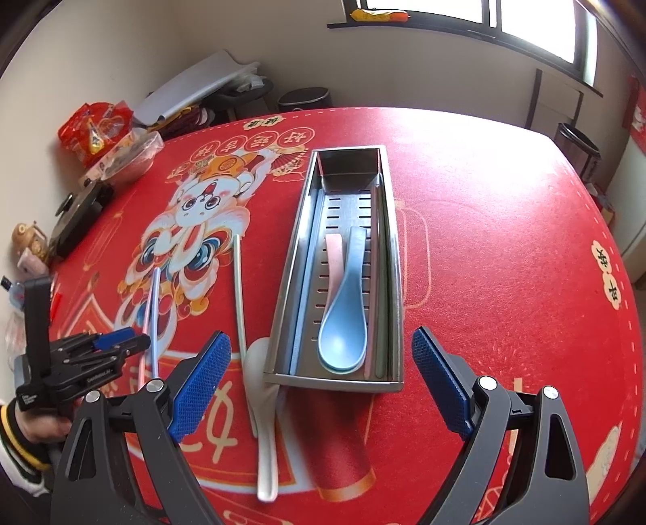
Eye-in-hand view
- Is the surface at (517, 334) nearer than 13 centimeters to the camera or not?
- No.
- The steel tray near (291, 291): more than 50 centimeters from the lens or not?
- No.
- Checking: how far is the blue spoon near (343, 323) from my camera right now?
- 19.2 centimeters.
- Any idea how far the blue spoon near (343, 323) is from the steel tray near (291, 291)?
- 5.1 centimeters.
- the surface at (473, 129) further from lens than the surface at (499, 259)
- Yes.
